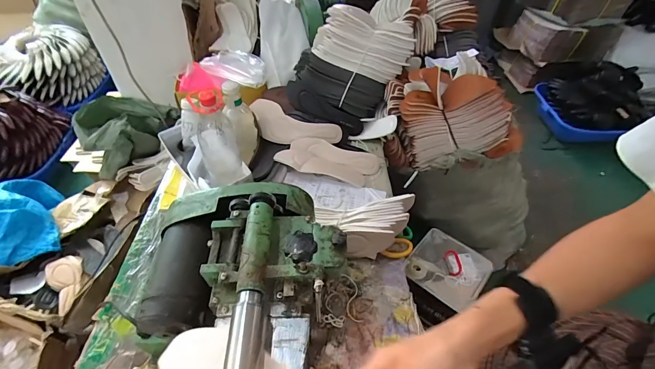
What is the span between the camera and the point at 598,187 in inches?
75.40

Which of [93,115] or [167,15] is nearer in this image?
[167,15]

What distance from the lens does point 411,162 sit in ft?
3.44

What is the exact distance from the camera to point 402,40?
2.990 ft

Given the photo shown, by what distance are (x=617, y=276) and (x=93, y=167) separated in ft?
5.26

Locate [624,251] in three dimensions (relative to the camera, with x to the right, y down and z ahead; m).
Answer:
(0.282, 0.064, 0.324)

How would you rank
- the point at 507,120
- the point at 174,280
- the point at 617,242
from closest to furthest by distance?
the point at 617,242 < the point at 174,280 < the point at 507,120

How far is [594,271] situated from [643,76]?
2356 millimetres

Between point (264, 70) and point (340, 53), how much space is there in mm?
256

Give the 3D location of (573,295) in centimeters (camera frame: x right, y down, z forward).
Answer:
(24.0, 10.9, 33.4)

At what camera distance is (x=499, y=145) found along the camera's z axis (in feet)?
3.04

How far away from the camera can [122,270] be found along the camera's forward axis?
28.44 inches

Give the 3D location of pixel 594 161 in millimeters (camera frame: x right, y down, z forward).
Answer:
(1497, -131, 1916)

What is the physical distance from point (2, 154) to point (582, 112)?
2.79 metres

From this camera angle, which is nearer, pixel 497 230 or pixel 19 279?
pixel 19 279

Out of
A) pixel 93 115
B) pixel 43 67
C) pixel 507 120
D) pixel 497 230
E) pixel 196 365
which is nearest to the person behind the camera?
pixel 196 365

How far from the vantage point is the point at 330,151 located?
91.8 cm

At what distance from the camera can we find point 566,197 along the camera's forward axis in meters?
1.95

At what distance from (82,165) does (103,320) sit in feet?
3.19

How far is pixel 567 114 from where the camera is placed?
5.862 ft

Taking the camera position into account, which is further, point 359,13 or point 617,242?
point 359,13

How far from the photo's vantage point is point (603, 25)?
197.3cm

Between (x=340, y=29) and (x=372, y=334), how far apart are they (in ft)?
2.44
